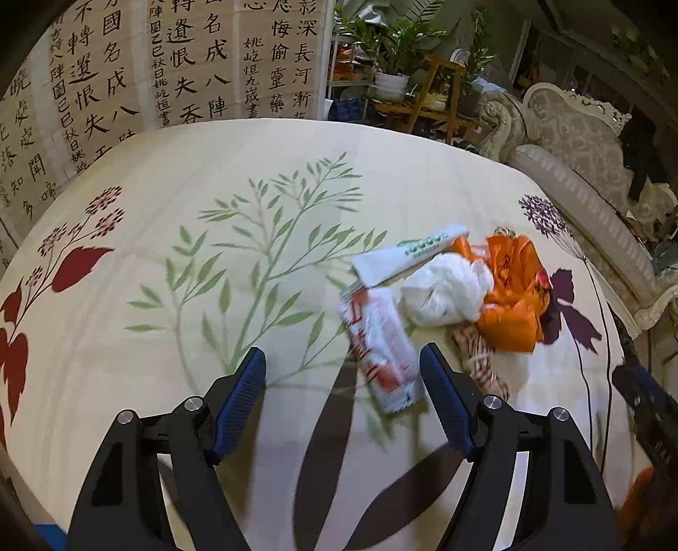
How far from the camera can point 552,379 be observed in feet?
0.421

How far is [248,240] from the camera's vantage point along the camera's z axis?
0.172m

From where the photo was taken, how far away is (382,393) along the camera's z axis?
0.117 metres

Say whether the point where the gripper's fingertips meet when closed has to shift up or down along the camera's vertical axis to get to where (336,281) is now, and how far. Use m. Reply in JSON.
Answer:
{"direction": "up", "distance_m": 0.037}

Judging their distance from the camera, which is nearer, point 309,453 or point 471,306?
point 309,453

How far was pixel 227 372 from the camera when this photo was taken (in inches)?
4.61

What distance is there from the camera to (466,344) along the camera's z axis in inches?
5.06

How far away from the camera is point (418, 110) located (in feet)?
2.974

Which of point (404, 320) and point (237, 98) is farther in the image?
point (237, 98)

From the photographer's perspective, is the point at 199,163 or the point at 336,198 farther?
the point at 199,163

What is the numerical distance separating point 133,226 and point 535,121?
2.128 m

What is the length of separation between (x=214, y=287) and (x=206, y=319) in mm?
23

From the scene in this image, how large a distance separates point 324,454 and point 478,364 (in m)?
0.092

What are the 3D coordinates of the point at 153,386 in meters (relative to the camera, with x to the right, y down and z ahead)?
(-0.100, 0.054, 0.103)

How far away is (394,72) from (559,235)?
3.554 ft

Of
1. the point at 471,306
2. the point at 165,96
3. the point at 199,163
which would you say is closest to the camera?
the point at 471,306

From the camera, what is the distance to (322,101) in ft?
2.680

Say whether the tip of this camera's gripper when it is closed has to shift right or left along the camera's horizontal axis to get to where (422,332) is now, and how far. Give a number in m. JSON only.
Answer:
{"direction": "right", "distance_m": 0.047}

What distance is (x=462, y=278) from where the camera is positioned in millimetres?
123

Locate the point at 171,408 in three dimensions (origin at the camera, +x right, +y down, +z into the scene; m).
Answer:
(-0.086, 0.063, 0.099)

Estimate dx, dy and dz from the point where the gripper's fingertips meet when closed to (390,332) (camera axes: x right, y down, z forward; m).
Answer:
(0.025, -0.010, 0.000)

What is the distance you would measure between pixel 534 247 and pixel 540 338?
2.13 inches

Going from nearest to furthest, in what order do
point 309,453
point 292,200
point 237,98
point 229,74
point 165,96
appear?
1. point 309,453
2. point 292,200
3. point 165,96
4. point 229,74
5. point 237,98

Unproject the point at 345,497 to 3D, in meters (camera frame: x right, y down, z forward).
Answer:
(0.001, 0.096, 0.088)

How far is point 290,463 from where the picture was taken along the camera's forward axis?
96mm

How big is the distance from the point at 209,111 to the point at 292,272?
2.596 feet

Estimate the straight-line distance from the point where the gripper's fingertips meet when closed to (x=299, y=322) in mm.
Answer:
29
